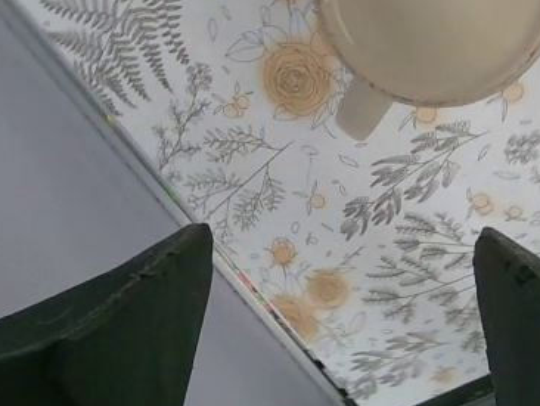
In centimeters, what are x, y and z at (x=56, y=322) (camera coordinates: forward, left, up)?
(9.0, 3.1, -1.7)

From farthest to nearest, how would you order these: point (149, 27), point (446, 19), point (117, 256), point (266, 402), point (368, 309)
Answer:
point (266, 402), point (117, 256), point (368, 309), point (149, 27), point (446, 19)

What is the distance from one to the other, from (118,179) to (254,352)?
6.48 inches

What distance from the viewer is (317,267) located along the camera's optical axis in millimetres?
382

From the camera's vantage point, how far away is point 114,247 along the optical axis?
40.8cm

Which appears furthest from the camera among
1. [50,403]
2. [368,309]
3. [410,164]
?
[368,309]

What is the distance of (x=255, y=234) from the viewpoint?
38.9 centimetres

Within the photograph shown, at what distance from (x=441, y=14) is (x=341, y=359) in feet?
0.98

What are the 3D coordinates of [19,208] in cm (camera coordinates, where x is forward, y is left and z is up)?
(37.2, 15.0, -0.3)

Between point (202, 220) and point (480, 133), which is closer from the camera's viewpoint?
point (480, 133)

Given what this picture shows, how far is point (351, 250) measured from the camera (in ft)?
1.20

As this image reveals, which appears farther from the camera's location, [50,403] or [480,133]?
[480,133]

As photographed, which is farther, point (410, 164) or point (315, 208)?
point (315, 208)

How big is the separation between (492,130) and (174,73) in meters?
0.19

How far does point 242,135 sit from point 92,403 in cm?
28.3

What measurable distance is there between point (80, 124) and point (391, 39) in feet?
1.03

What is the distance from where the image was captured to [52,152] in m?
0.41

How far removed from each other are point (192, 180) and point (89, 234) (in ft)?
0.25

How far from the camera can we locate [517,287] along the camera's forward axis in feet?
0.36

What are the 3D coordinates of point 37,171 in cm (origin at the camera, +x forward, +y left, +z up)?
(39.3, 14.9, 2.1)

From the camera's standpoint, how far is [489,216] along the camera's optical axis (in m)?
0.32

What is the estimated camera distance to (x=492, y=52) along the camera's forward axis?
6.21 inches

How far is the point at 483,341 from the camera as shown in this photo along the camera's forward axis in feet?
1.18
